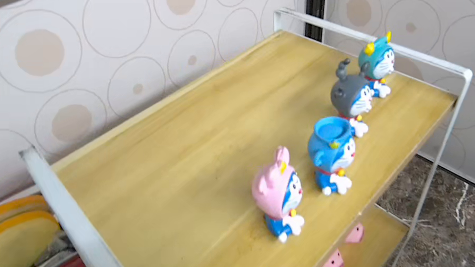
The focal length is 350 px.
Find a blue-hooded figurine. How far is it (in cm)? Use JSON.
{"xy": [330, 143], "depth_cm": 20.9}
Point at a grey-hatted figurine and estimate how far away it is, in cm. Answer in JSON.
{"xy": [351, 93], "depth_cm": 24.8}
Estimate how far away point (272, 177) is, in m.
0.19
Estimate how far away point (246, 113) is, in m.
0.30
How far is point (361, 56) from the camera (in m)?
0.29
